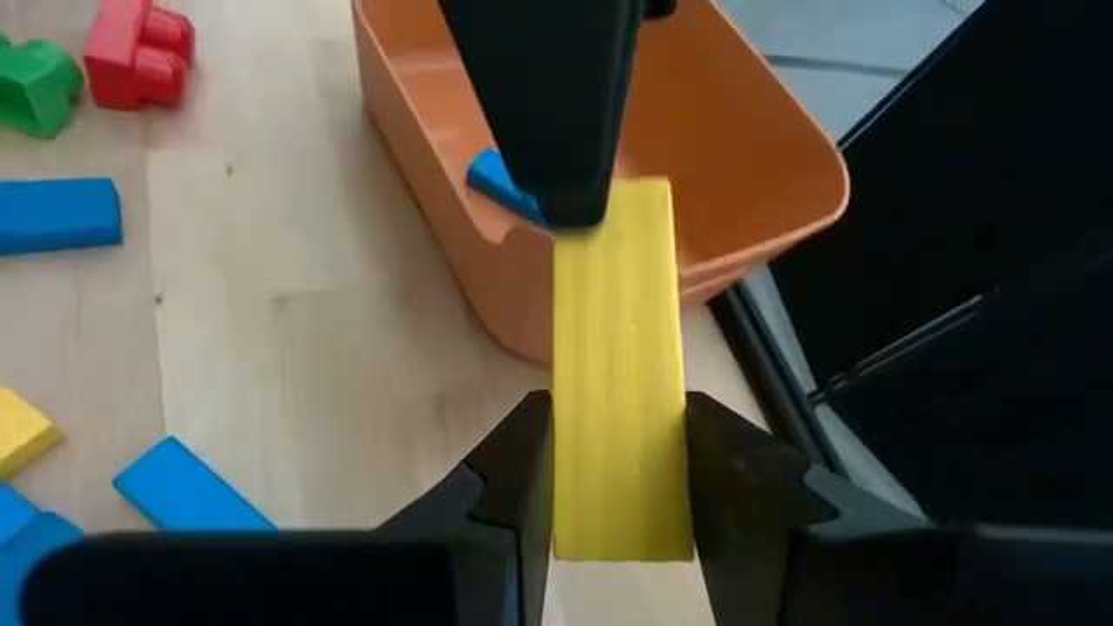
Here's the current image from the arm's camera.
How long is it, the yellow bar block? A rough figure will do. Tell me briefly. 7 centimeters or so.
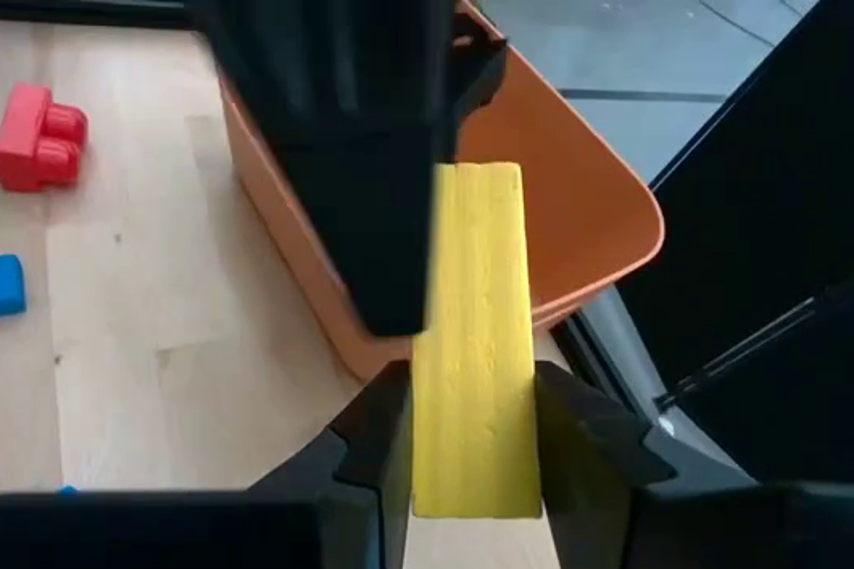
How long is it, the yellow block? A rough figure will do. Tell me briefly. 7 centimeters or so.
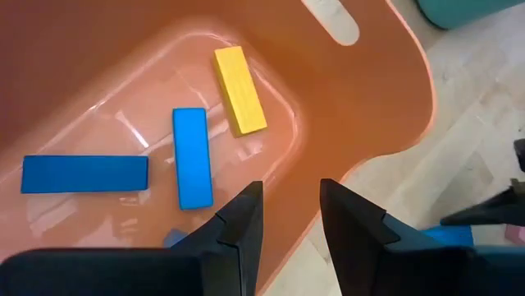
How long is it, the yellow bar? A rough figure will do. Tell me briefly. 7 centimeters or so.
